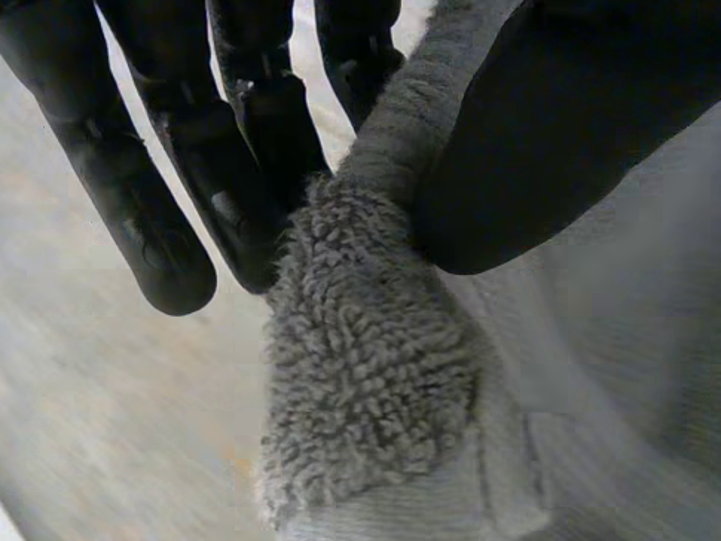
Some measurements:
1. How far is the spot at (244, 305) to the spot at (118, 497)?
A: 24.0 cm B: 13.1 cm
A: 24.0 cm
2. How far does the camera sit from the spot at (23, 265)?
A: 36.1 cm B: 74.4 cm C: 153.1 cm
B: 74.4 cm
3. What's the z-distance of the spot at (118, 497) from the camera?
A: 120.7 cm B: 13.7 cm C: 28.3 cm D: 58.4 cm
D: 58.4 cm
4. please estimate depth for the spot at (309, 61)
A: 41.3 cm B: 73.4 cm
B: 73.4 cm
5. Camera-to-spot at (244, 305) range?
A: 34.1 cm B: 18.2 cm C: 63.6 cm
C: 63.6 cm
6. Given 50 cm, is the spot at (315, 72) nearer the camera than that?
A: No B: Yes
A: No
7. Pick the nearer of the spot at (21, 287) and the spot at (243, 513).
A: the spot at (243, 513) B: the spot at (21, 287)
A: the spot at (243, 513)
